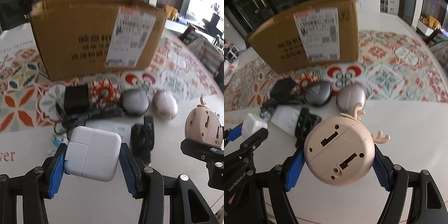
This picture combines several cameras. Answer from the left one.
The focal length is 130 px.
Measured in 3D, the distance from the shipping label near [132, 37] to the pinkish rounded case near [164, 105] is 13.4 cm.
Measured in 3D, the distance from the cardboard box near [94, 35] to the grey rounded case near [134, 101] is 12.8 cm.
Measured in 3D, the distance from the white square power adapter near [93, 153] to the spot at pixel [119, 40] is 19.0 cm.
Measured in 3D, the distance from the spot at pixel [106, 160] to the spot at pixel [76, 168] is 2.5 cm.
Measured in 3D, the distance from the spot at pixel [143, 143] to the spot at pixel [100, 209] is 11.9 cm.
Measured in 3D, the distance from the spot at pixel [187, 59] to the spot at pixel [158, 81] is 21.8 cm.
The depth at the grey rounded case near [134, 101] is 21.1 cm.
